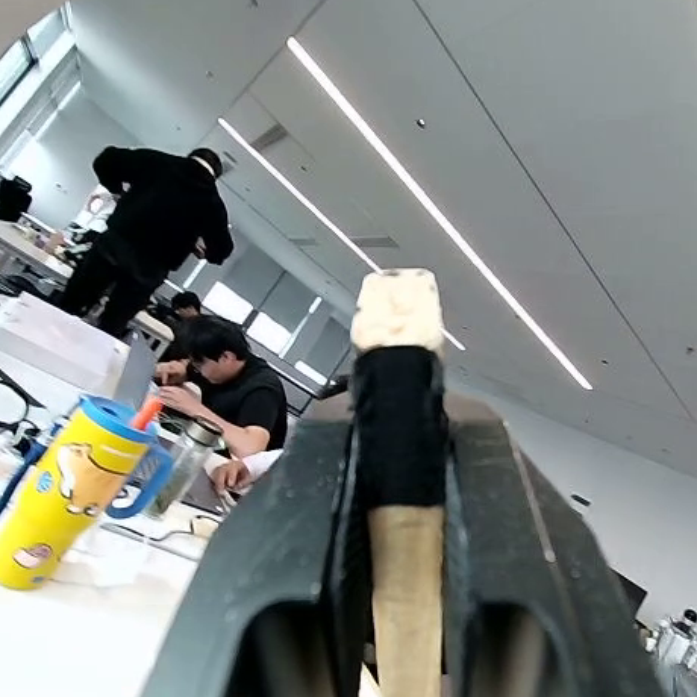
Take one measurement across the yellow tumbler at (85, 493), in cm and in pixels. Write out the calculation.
True size ≈ 20.6 cm
Opposite edges: (17, 588), (133, 427)
Size in the image = √((133 - 17)² + (588 - 427)²) = 198 px
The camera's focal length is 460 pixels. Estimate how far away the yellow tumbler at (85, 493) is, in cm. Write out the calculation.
Depth = focal length × true size / size in the image = 460 × 20.6 / 198 = 47.9 cm
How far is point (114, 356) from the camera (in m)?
1.270
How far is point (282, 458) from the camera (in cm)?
7.1
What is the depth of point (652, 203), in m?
2.332
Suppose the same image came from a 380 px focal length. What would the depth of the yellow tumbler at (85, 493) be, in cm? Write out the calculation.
Depth = focal length × true size / size in the image = 380 × 20.6 / 198 = 39.5 cm
